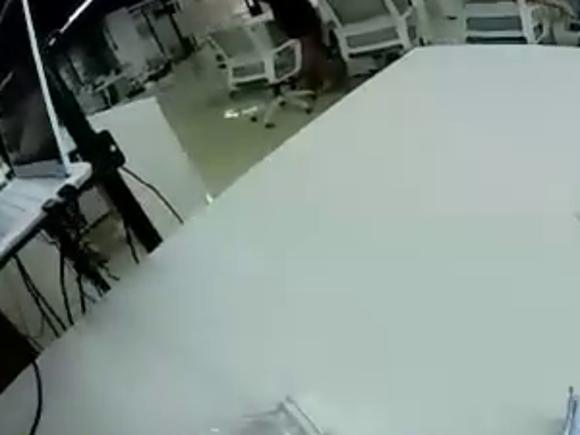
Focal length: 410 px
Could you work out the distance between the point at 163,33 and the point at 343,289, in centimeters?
Around 577.5 centimeters, point to point.
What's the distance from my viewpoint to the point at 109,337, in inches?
15.7 inches from the camera.
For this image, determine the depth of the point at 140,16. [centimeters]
Maybe 493.7 centimeters.
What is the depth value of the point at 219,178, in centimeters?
That's 264.9 centimeters.
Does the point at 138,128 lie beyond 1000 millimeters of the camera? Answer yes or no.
Yes
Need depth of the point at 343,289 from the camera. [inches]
The point at 343,289 sits about 13.5 inches away.
